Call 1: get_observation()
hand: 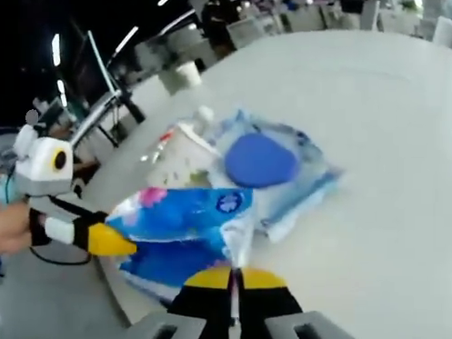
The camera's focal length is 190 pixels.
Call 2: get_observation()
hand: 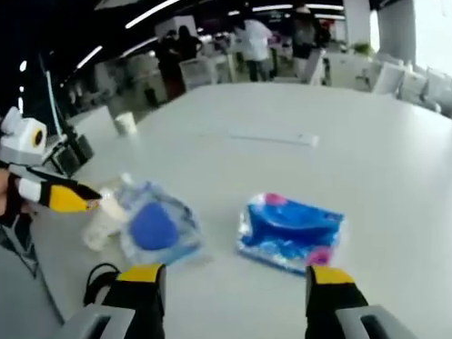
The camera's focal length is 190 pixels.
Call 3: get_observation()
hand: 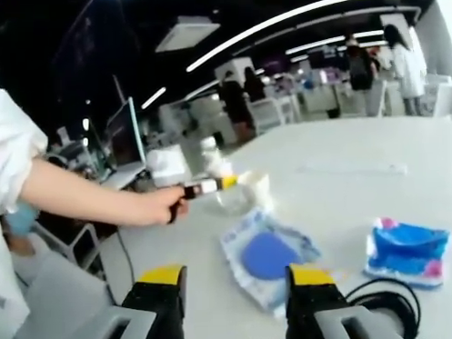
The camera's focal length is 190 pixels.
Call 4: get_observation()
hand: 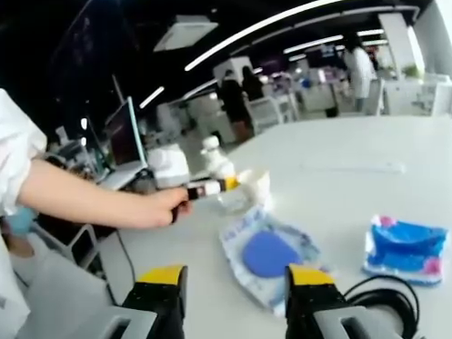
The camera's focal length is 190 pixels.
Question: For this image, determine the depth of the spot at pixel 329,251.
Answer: Along the camera's viewing axis, the spot at pixel 329,251 is 24.1 centimetres out.

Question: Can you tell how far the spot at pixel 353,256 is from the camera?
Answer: Relative to the camera, the spot at pixel 353,256 sits at a depth of 21.2 centimetres.

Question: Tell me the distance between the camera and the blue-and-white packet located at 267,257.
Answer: The blue-and-white packet located at 267,257 sits 26.9 centimetres from the camera.

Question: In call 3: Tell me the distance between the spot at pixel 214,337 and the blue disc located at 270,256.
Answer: The Euclidean distance from the spot at pixel 214,337 to the blue disc located at 270,256 measures 15.2 centimetres.

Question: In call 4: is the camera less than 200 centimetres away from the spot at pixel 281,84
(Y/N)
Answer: N

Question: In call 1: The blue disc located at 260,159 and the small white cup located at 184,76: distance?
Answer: In the real scene, the blue disc located at 260,159 and the small white cup located at 184,76 are separated by 56.3 centimetres, point to point.

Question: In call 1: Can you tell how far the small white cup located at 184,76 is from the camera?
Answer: The distance from the camera to the small white cup located at 184,76 comes out to 63.8 centimetres.

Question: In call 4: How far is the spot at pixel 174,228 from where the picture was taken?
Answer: From where the picture was taken, the spot at pixel 174,228 is about 47.0 centimetres away.

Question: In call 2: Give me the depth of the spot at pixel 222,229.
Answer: In camera coordinates, the spot at pixel 222,229 has a depth of 28.0 centimetres.

